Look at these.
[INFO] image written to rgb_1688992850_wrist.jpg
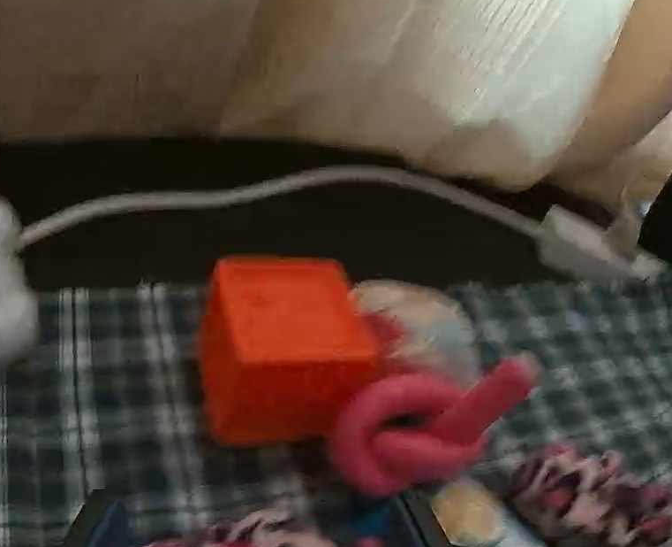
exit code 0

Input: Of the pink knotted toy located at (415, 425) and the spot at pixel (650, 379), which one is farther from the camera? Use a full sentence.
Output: Of the spot at pixel (650, 379) and the pink knotted toy located at (415, 425), the more remote from the camera is the spot at pixel (650, 379).
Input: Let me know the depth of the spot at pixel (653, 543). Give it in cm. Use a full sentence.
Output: The range from the camera to the spot at pixel (653, 543) is 18.4 cm.
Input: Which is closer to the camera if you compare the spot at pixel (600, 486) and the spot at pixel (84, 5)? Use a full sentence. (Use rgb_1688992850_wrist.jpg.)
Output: For the spot at pixel (600, 486) versus the spot at pixel (84, 5), closer to the camera is the spot at pixel (600, 486).
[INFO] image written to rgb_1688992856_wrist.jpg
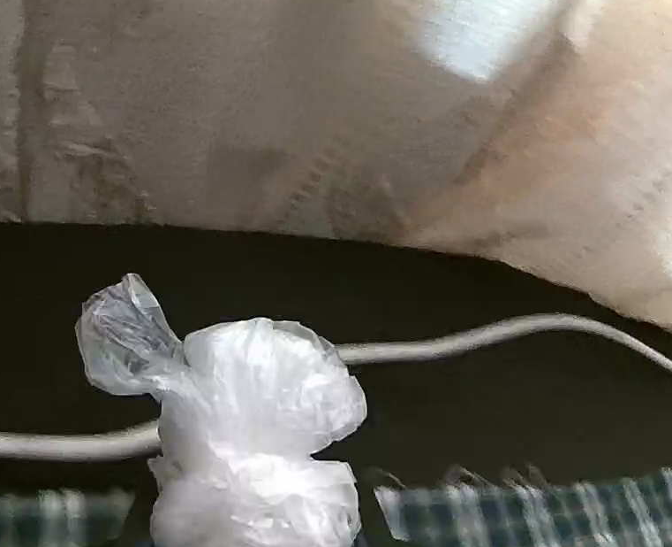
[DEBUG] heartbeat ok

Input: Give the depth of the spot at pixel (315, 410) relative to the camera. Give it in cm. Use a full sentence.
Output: The distance between the lens and the spot at pixel (315, 410) is 9.8 cm.
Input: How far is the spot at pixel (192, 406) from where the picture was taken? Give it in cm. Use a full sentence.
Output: The spot at pixel (192, 406) lies at roughly 9.6 cm from the camera.
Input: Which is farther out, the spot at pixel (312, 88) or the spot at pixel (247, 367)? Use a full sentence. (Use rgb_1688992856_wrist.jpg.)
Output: Of the spot at pixel (312, 88) and the spot at pixel (247, 367), the camera is farther from the spot at pixel (312, 88).
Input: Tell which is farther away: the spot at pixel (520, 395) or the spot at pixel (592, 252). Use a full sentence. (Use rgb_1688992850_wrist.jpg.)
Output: Out of the spot at pixel (520, 395) and the spot at pixel (592, 252), the one further from the camera is the spot at pixel (592, 252).
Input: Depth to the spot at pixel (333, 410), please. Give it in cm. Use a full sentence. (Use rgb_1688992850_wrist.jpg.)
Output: From where the picture was taken, the spot at pixel (333, 410) is about 20.4 cm away.
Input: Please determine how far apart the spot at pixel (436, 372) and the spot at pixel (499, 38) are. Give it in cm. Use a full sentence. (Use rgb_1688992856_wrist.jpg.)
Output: A straight line from the spot at pixel (436, 372) to the spot at pixel (499, 38) would be 15.6 cm long.
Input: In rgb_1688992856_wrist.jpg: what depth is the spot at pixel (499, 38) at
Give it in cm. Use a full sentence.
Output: Measured from the camera, the spot at pixel (499, 38) is 21.0 cm away.
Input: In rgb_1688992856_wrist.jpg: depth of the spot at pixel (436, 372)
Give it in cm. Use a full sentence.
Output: By my estimate, the spot at pixel (436, 372) is 25.7 cm from the camera.
